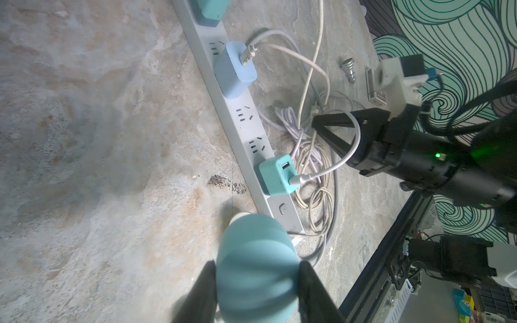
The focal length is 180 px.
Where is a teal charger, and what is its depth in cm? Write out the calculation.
Pixel: (277, 168)
Edge pixels: (273, 157), (285, 193)
Span in the image = sqrt((285 - 273)^2 + (193 - 157)^2) = 38 px
True span: about 4.2 cm
Depth = focal length * true span / span in the image = 180 * 4.2 / 38 = 19.9 cm
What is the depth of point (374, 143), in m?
0.21
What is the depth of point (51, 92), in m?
0.17
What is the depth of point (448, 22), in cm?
50.0
